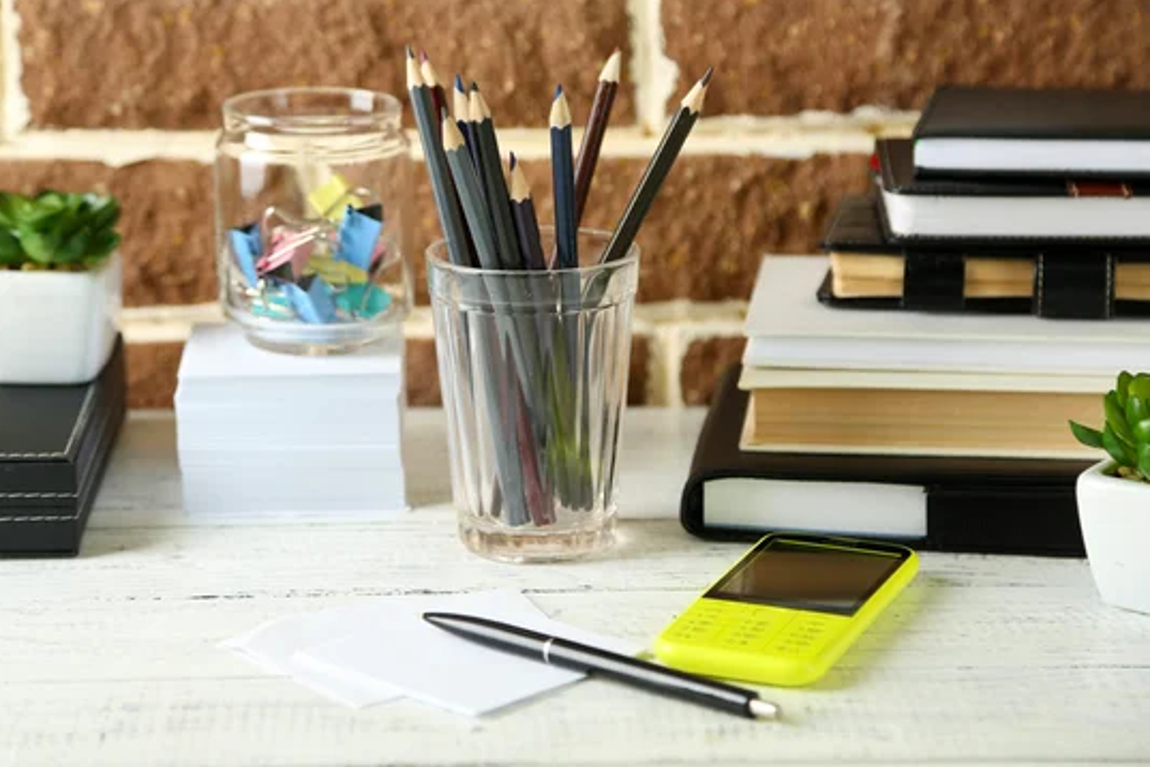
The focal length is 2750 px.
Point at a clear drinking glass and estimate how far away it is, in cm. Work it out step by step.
Location: (534, 401)
Edge pixels: (534, 273), (534, 560)
Apparent size = 560 - 273 = 287 px
True size ~ 11.0 cm
Distance = focal length * true size / apparent size = 2750 * 11.0 / 287 = 105.4 cm
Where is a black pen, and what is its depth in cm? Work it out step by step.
Location: (607, 665)
Edge pixels: (422, 618), (778, 712)
Apparent size = sqrt((778 - 422)**2 + (712 - 618)**2) = 368 px
True size ~ 12.7 cm
Distance = focal length * true size / apparent size = 2750 * 12.7 / 368 = 94.9 cm
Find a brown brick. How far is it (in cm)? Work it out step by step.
Location: (300, 41)
Edge pixels: (22, 50), (626, 33)
Apparent size = sqrt((626 - 22)**2 + (50 - 33)**2) = 604 px
True size ~ 27.3 cm
Distance = focal length * true size / apparent size = 2750 * 27.3 / 604 = 124.3 cm
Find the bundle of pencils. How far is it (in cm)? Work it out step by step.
Location: (517, 247)
Edge pixels: (474, 84), (547, 521)
Apparent size = sqrt((547 - 474)**2 + (521 - 84)**2) = 443 px
True size ~ 16.8 cm
Distance = focal length * true size / apparent size = 2750 * 16.8 / 443 = 104.3 cm
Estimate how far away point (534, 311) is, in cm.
104.1
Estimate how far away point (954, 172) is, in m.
1.097
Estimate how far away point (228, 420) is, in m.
1.112
